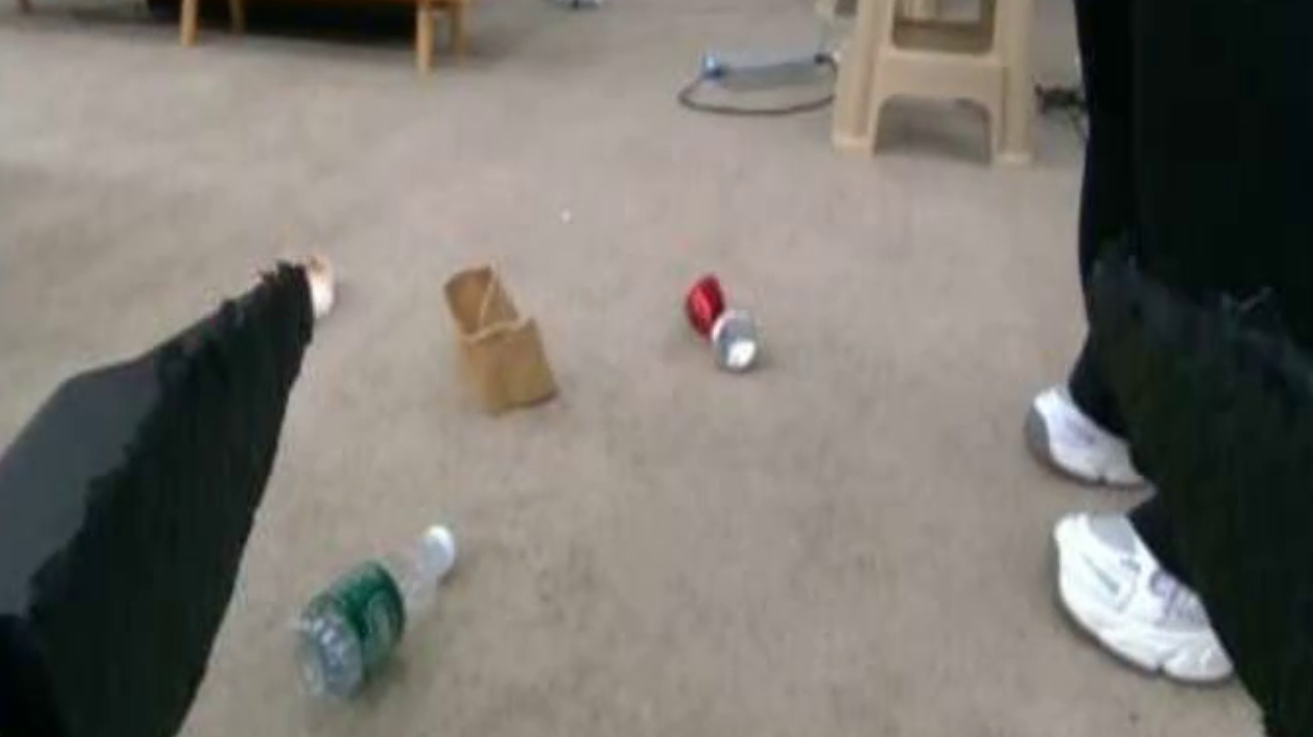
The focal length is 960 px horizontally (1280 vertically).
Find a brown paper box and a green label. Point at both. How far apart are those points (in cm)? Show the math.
Brown paper box: at (504, 354), depth ≈ 105.4 cm
Green label: at (366, 594), depth ≈ 73.0 cm
Offset in the image plane ≈ 14.1 cm
Depth offset = 105.4 - 73.0 = 32.4 cm
Distance = √(offset in the image plane² + depth offset²) = √(14.1² + 32.4²) = 35.3 cm
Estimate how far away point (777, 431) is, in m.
1.048
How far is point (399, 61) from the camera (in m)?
2.463
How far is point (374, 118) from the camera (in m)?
2.022
